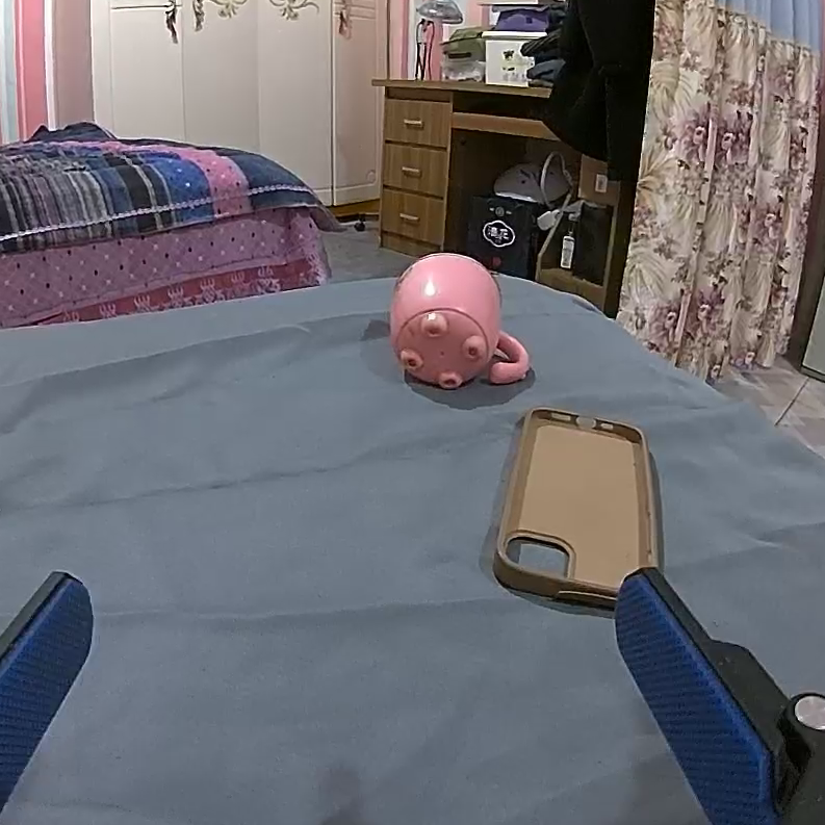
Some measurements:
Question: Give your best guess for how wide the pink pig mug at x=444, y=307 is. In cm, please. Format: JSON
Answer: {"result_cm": 7.7}

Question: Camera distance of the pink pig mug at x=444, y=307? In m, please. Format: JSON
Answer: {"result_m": 0.403}

